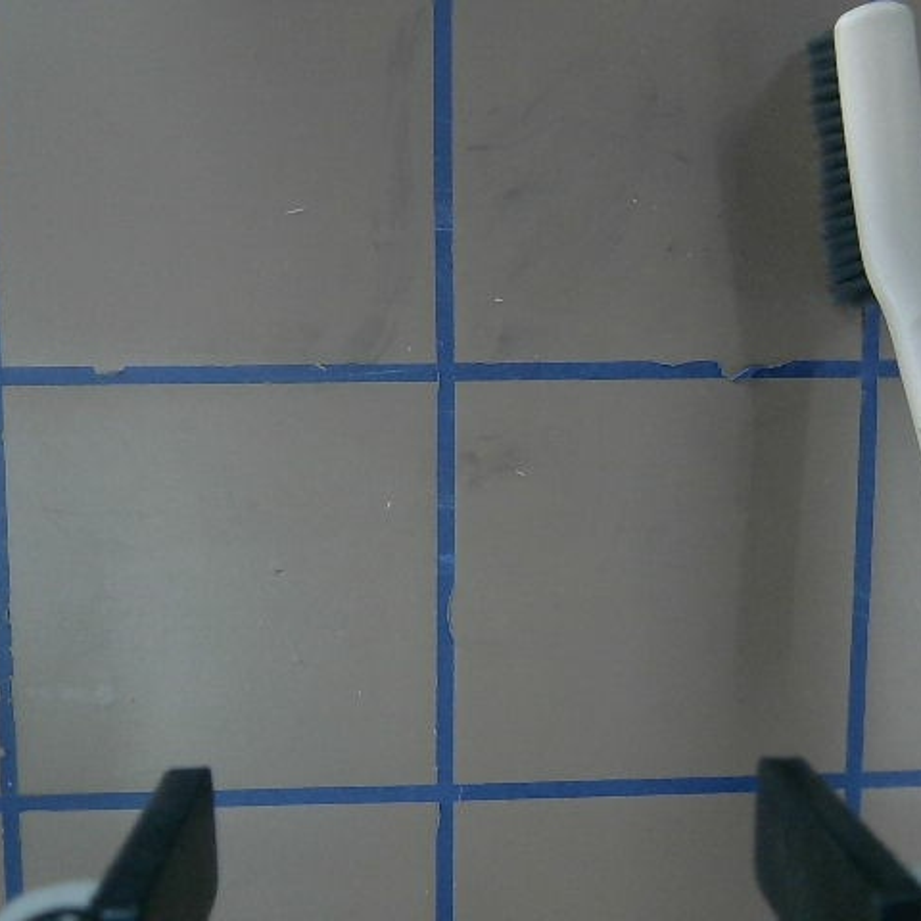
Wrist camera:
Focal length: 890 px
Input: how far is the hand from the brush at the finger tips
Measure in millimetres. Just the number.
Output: 394
